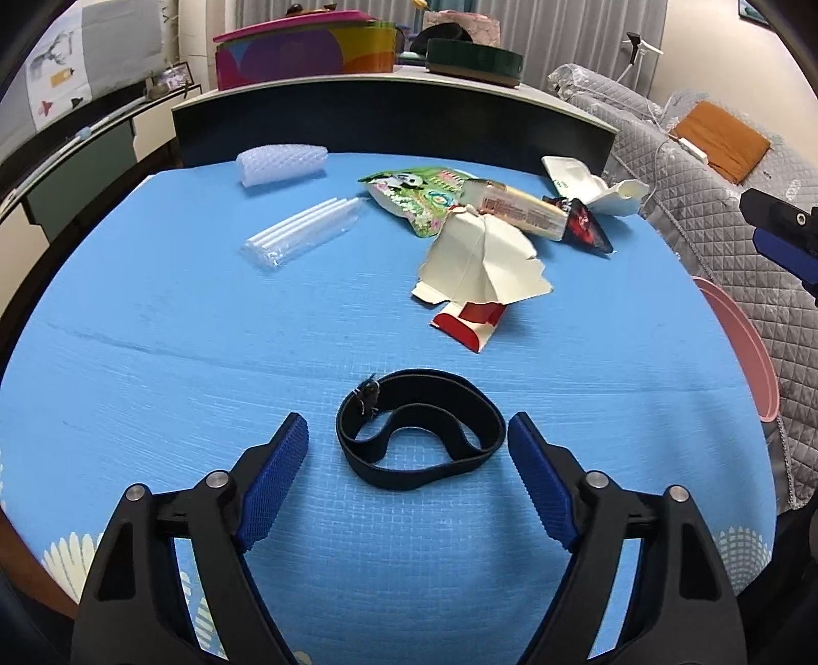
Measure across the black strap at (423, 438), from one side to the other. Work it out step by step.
Physical size ≈ 4.6 cm
Edges: (402, 370), (437, 480)
Apparent size = √((437 − 402)² + (480 − 370)²) = 115 px
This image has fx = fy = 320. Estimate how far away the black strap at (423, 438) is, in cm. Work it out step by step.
Depth = focal length × physical size / apparent size = 320 × 4.6 / 115 = 12.8 cm
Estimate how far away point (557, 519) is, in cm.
6.7
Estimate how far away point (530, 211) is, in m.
0.20
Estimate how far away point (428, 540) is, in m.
0.11
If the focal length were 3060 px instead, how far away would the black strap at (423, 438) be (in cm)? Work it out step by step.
Depth = focal length × physical size / apparent size = 3060 × 4.6 / 115 = 122.4 cm
